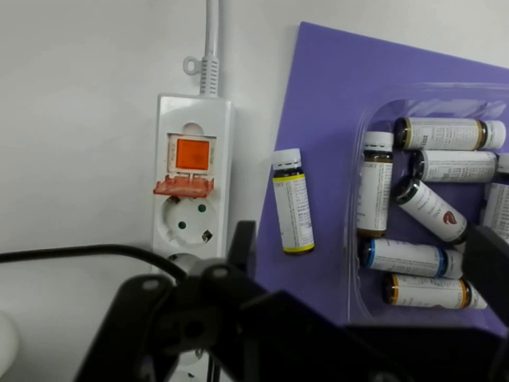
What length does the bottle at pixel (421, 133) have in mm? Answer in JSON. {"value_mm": 83}
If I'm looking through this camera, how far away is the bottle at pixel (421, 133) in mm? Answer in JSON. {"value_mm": 281}
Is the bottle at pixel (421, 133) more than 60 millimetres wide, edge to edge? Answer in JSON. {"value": false}
